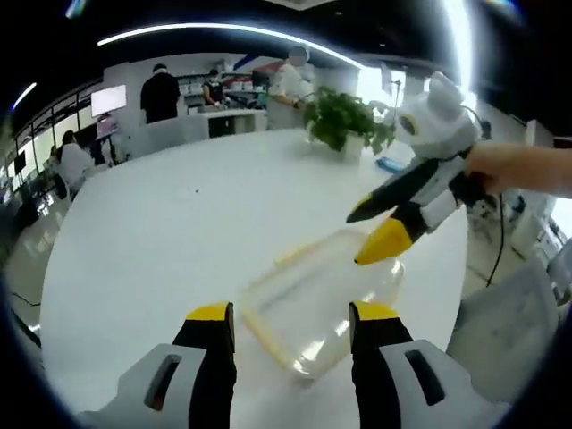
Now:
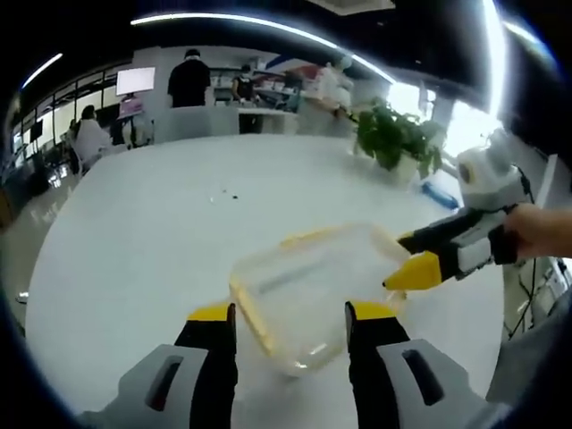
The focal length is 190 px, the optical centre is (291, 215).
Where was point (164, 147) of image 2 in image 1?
[143, 161]
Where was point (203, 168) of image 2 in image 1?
[175, 173]
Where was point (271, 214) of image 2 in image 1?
[223, 198]
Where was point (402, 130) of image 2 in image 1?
[343, 112]
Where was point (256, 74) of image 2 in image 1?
[224, 77]
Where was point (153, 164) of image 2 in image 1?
[135, 176]
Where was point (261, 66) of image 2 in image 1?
[228, 68]
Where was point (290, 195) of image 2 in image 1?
[241, 183]
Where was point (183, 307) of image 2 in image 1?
[159, 264]
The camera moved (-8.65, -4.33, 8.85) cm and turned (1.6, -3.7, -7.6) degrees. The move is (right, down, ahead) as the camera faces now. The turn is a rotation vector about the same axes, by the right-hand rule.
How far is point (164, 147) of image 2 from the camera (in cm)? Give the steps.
In image 1: (143, 161)
Lens distortion: too large to triangulate
Depth by eye ≈ 61.9 cm
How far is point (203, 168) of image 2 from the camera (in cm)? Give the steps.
In image 1: (175, 173)
Lens distortion: too large to triangulate
Depth by eye ≈ 46.9 cm
